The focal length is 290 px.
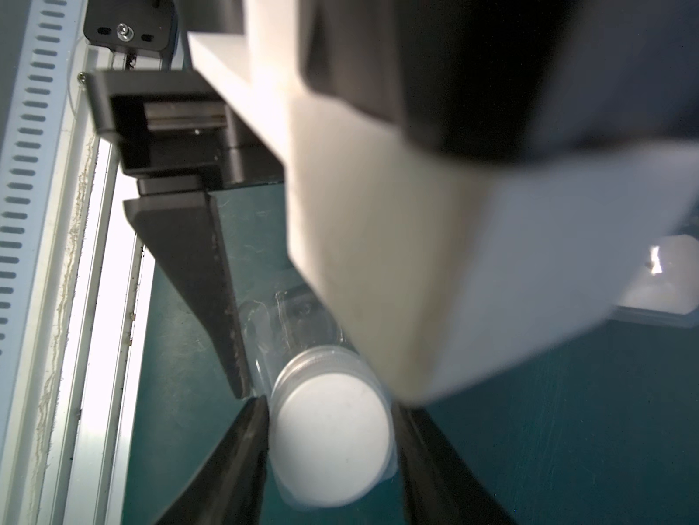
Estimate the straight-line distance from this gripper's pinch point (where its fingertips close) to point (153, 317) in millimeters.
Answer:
207

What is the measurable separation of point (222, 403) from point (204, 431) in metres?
0.024

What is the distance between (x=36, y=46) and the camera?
21.9 centimetres

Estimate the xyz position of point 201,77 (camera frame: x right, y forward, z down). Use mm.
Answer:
(-38, 69, -44)

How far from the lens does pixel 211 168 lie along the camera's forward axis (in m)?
0.078

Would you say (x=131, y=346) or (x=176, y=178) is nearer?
(x=176, y=178)

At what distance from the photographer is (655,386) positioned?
32.7 centimetres

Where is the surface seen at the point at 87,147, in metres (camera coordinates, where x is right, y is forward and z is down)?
(-0.223, 0.226, -0.091)

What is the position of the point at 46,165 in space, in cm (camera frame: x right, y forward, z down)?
(-25.2, 21.9, -7.5)

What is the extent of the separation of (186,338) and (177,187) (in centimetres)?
20.2

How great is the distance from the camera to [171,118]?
71 millimetres

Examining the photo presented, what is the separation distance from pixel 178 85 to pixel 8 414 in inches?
11.77

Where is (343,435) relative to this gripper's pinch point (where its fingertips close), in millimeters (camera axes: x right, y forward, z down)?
(5, -6, 3)

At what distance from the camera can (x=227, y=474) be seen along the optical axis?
63 mm

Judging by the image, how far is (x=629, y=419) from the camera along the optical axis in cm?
32.0

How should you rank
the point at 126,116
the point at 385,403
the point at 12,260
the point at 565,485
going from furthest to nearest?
the point at 565,485, the point at 12,260, the point at 385,403, the point at 126,116

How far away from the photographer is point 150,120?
0.069m

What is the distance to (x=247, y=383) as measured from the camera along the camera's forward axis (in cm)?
10.6

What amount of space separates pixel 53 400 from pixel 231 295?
248 millimetres

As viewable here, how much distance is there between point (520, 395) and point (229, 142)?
0.325m

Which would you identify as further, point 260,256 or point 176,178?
point 260,256

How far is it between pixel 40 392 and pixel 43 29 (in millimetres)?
282

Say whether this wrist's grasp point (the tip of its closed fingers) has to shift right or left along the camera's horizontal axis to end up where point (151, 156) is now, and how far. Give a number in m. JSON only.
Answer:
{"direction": "left", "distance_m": 0.045}

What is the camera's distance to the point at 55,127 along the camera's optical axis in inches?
8.70

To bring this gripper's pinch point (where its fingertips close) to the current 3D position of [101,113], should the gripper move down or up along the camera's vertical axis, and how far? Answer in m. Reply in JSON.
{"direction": "up", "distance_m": 0.078}

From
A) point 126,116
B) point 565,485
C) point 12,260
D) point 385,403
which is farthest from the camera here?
point 565,485
